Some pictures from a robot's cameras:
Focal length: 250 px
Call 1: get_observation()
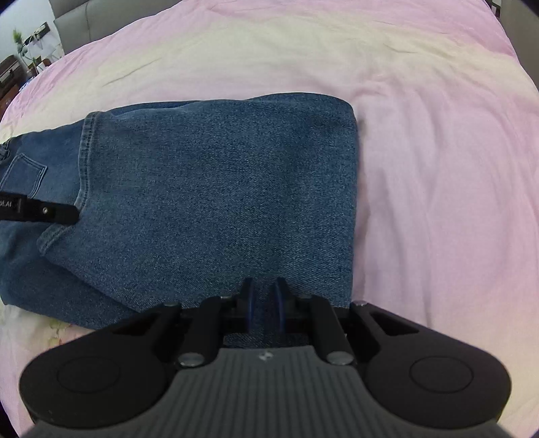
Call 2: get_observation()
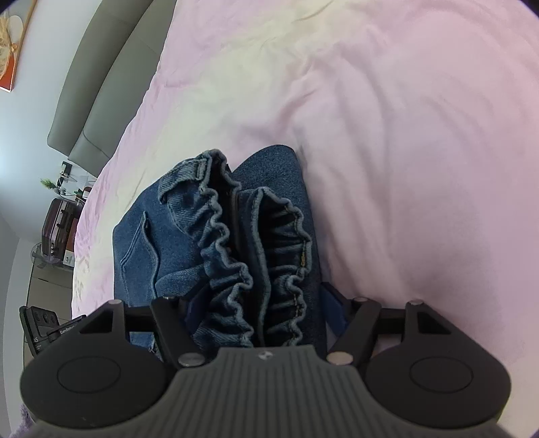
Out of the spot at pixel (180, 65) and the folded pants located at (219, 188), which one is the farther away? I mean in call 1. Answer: spot at pixel (180, 65)
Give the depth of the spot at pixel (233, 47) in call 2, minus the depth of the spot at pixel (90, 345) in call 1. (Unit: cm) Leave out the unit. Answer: 25.9
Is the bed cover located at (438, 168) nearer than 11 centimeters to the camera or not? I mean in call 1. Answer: No.
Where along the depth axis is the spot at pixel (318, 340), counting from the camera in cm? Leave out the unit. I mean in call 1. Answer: 6.6
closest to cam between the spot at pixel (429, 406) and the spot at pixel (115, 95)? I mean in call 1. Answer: spot at pixel (429, 406)
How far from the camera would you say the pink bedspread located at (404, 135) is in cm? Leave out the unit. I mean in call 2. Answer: 11.4
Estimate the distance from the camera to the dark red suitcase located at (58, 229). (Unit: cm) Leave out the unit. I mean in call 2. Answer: 156.9
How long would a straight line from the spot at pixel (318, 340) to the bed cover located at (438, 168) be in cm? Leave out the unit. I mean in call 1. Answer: 16.5
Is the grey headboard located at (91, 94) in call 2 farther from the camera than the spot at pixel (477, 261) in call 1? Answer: Yes.
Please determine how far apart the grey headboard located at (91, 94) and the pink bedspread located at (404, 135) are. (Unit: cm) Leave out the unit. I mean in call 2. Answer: 128.8
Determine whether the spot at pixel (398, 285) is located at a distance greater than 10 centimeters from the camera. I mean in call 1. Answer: Yes.
